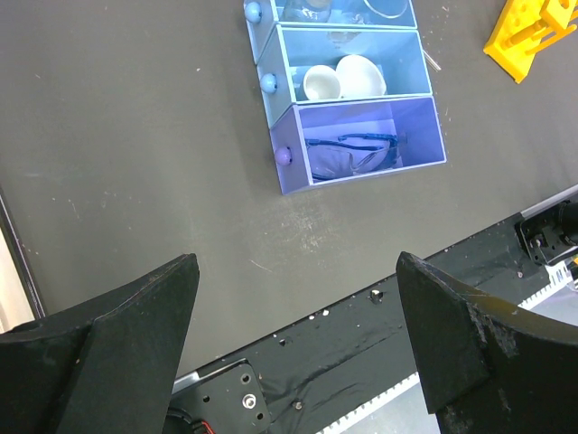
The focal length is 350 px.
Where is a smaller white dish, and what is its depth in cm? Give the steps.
Position in the image: (321, 85)
Opposite edges: (302, 82), (340, 82)
Size in the image = 340 - 302 = 38 px
Physical size ≈ 4.0 cm
Depth = focal length · physical size / size in the image = 350 · 4.0 / 38 = 36.8 cm
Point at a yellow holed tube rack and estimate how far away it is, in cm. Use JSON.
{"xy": [546, 22], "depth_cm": 44.7}
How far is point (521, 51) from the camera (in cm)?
52.2
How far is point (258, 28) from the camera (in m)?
0.365
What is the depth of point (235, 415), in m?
0.340
